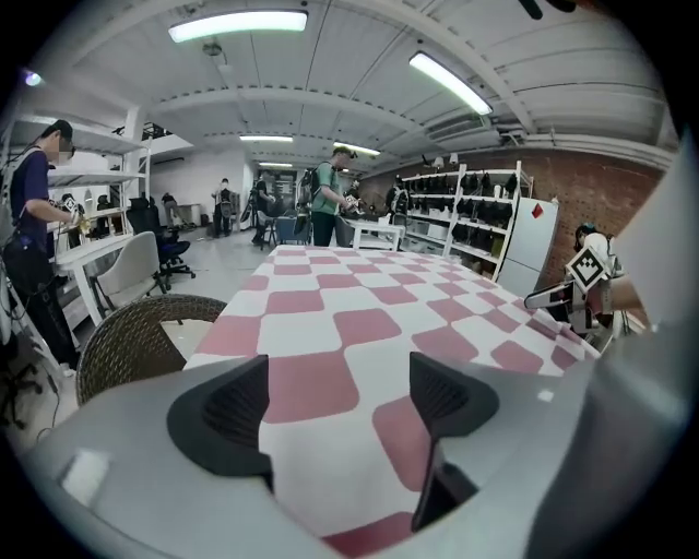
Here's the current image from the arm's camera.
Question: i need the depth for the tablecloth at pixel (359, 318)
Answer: 8.6 inches

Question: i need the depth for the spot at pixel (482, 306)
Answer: 11.0 inches

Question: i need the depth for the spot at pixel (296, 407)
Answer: 4.0 inches

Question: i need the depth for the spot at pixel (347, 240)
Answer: 73.6 inches

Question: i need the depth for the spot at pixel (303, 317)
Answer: 8.1 inches

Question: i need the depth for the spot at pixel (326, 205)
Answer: 71.6 inches

